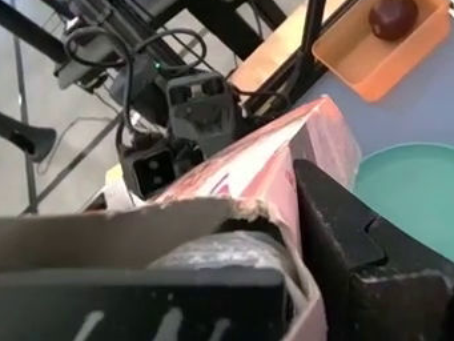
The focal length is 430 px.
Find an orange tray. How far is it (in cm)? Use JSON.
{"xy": [384, 64], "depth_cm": 63.1}
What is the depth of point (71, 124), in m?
2.944
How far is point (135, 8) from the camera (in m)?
0.599
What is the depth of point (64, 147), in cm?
284.4
